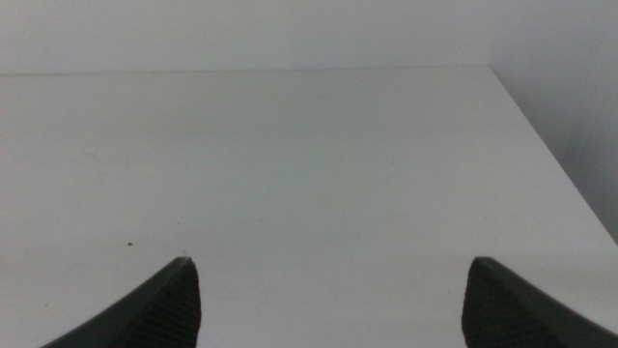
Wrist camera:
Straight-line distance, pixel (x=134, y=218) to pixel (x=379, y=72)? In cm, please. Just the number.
39.9
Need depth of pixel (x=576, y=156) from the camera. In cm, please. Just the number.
64.4
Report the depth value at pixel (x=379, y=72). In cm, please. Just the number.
62.1
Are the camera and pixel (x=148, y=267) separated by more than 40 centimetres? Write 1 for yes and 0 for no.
0
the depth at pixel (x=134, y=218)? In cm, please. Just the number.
37.4
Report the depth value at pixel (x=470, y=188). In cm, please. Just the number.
39.3
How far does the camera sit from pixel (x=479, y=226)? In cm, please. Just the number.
35.4
